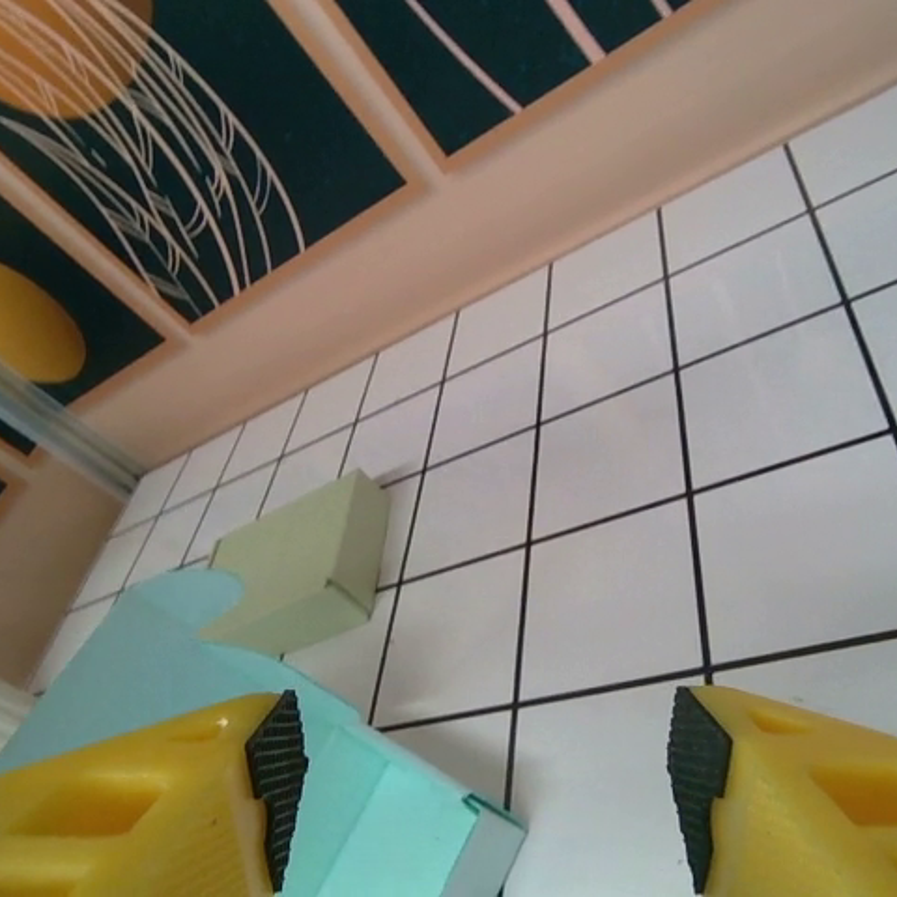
**So how far away from us is the pale green box at (x=305, y=561) in this picture?**
19.4 inches.

**Check whether the pale green box at (x=305, y=561) lies right of the TCP.**
No.

